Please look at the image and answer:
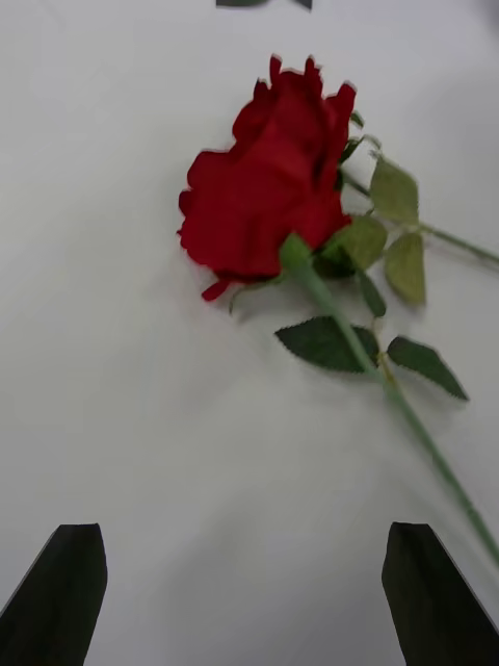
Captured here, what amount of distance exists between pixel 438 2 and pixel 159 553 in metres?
0.579

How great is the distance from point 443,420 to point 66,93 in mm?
308

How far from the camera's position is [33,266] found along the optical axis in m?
0.208

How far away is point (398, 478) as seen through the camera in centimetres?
21.8

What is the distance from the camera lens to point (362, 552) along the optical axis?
0.651ft

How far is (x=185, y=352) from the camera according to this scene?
213 millimetres

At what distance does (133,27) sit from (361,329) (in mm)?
273

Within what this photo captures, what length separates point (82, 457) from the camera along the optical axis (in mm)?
181

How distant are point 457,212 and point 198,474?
0.902 feet

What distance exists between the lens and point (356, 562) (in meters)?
0.196

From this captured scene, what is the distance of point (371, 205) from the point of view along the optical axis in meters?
0.289

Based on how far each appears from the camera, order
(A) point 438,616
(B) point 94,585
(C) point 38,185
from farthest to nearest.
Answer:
(C) point 38,185
(B) point 94,585
(A) point 438,616

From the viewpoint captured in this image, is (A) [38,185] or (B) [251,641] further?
(A) [38,185]

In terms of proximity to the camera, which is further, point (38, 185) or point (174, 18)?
point (174, 18)

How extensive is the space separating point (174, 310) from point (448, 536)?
18.9 cm

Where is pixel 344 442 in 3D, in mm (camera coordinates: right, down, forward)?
(52, 58, 217)

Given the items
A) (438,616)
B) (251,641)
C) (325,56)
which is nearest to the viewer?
(438,616)

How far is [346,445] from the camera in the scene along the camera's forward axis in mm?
217

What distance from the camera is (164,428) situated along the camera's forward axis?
196 mm

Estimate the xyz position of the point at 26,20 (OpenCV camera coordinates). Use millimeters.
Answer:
(-147, -209, 269)

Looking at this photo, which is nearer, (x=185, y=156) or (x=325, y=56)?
(x=185, y=156)

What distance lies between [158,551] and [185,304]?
0.120 meters

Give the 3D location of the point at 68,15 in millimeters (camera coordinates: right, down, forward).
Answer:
(-125, -222, 281)
